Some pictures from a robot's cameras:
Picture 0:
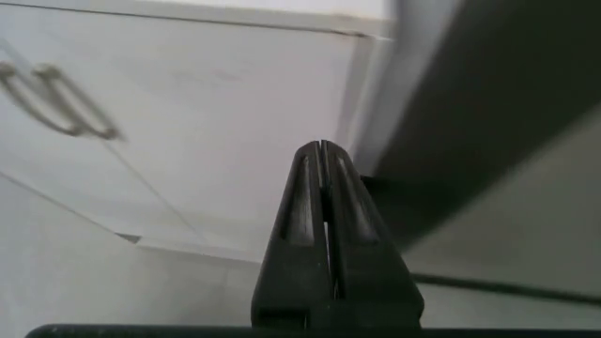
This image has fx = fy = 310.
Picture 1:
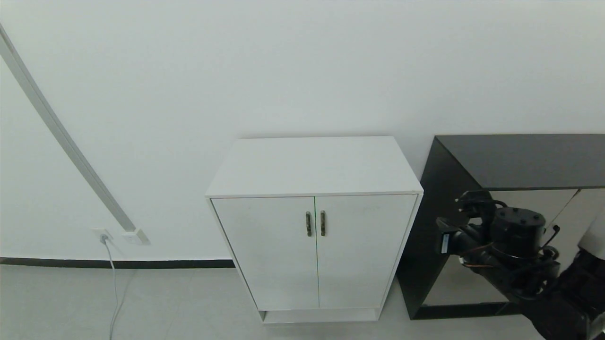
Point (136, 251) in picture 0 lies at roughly 889 millimeters from the camera.
